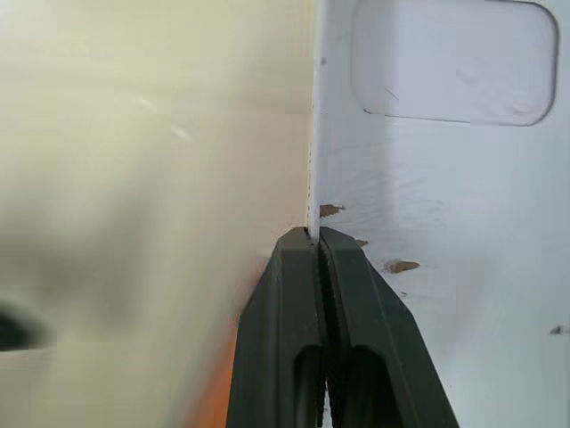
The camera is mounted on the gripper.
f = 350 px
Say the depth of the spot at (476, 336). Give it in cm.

Roughly 11cm.

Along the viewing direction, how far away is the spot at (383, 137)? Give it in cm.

Roughly 12cm.

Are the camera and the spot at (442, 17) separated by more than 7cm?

Yes.

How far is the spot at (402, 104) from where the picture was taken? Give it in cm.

Roughly 12cm.

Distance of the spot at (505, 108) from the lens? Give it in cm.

Roughly 12cm.

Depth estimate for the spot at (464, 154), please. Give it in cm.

Roughly 12cm.

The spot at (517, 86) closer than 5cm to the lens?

No.

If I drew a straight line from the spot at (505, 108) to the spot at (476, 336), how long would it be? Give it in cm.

Roughly 8cm.

